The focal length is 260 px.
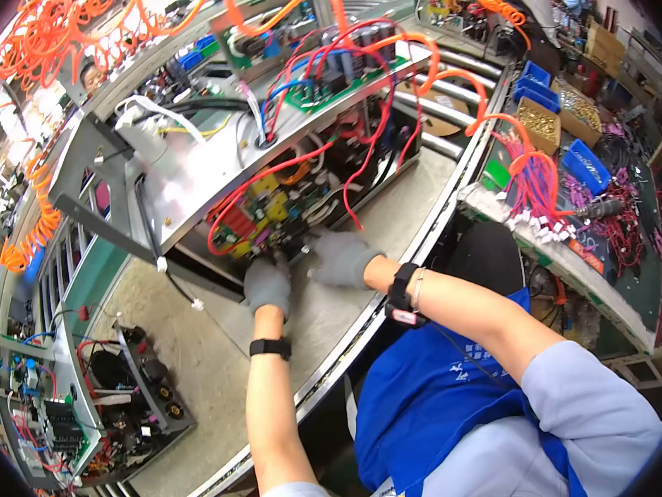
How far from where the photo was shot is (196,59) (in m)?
1.085

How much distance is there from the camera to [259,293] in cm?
37.5

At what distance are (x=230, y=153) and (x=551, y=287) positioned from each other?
38.22 inches

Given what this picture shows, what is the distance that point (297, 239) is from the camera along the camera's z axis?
468 millimetres

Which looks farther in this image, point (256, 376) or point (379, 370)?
point (379, 370)

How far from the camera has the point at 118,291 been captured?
0.568m

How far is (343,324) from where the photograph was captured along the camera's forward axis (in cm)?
43.6

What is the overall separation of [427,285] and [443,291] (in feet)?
0.071

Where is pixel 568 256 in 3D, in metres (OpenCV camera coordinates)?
(0.509, 0.024, 0.366)

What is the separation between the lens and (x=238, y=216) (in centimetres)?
32.1

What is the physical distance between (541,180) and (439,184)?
259 mm

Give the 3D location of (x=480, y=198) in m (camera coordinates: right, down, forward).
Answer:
(0.304, -0.099, 0.446)

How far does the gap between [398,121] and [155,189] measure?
48.8 cm

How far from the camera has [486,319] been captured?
24.8 cm

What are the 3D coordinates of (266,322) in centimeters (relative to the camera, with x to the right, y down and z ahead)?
(-9.3, 10.8, 35.0)

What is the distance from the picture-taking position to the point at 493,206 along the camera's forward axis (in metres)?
0.435

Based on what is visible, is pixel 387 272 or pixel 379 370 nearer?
pixel 387 272

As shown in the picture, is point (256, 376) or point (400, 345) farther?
point (400, 345)

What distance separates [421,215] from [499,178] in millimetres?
206

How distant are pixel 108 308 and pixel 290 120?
2.576 feet

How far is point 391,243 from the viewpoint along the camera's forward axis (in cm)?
47.4
